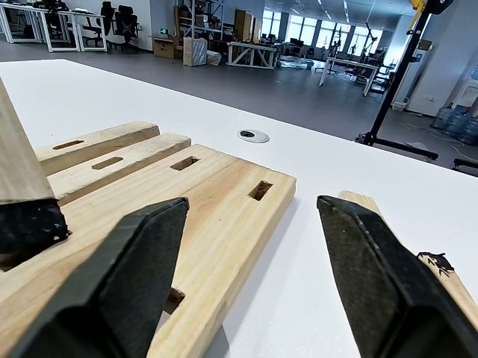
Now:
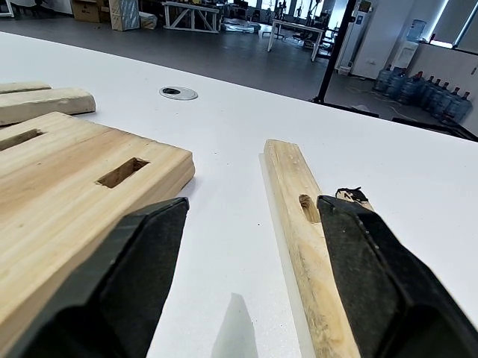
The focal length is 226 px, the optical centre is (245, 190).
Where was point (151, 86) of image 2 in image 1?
[230, 128]
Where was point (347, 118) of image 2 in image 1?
[417, 168]
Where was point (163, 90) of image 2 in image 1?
[240, 133]
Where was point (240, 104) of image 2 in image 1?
[308, 148]
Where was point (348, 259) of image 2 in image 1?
on the gripper
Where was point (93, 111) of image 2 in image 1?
hidden
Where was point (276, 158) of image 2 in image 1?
hidden
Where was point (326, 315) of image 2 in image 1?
out of view
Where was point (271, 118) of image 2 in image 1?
[339, 164]
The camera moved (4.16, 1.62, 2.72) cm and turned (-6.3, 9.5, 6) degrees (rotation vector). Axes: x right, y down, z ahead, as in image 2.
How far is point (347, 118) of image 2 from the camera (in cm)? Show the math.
Same point in image 1: (417, 168)
Lens distortion: small
With the camera's turn undone = (417, 168) rotated by (6.3, -9.5, -6) degrees = (363, 131)
Shift in x = 363 - 347 = 16 px
Pixels from centre = 363 - 245 = 118 px
Depth = (focal length * move right - pixels from centre * move ahead) / shift = (226 * 4.16 - 118 * 2.72) / 16 = (940.16 - 320.96) / 16 = 619.2 / 16 = 38.7 cm
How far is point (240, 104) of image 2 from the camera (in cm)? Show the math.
Same point in image 1: (308, 148)
Lens distortion: small
With the camera's turn undone = (308, 148) rotated by (6.3, -9.5, -6) degrees = (264, 119)
Shift in x = 264 - 240 = 24 px
Pixels from centre = 264 - 245 = 19 px
Depth = (focal length * move right - pixels from centre * move ahead) / shift = (226 * 4.16 - 19 * 2.72) / 24 = (940.16 - 51.68) / 24 = 888.48 / 24 = 37.0 cm
